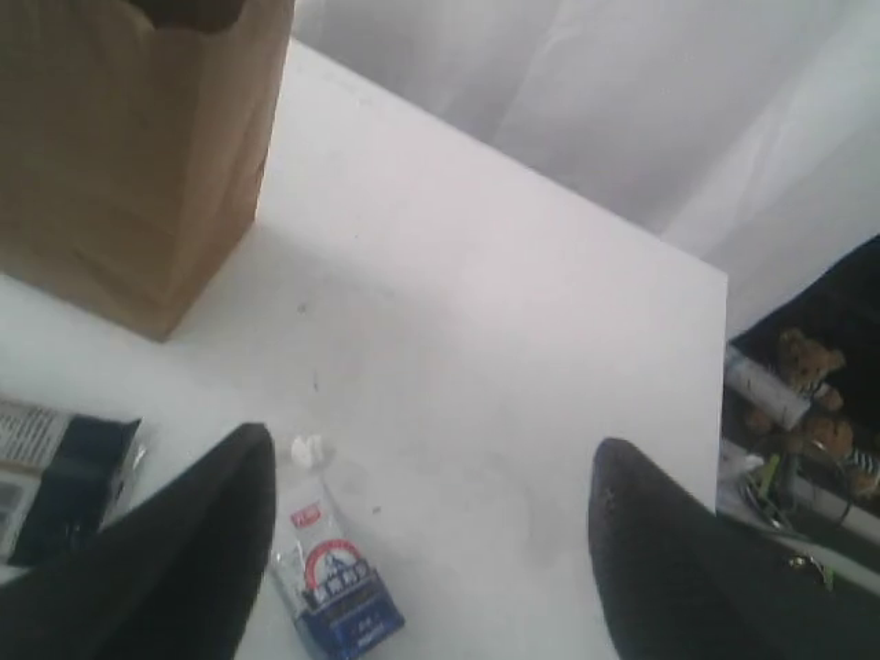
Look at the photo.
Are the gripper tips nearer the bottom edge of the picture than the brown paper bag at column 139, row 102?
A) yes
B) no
A
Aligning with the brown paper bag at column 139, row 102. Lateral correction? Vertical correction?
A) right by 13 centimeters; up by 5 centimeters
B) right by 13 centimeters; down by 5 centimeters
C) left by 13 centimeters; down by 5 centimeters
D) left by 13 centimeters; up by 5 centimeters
D
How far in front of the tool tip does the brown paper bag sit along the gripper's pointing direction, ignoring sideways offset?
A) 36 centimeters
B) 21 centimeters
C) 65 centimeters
B
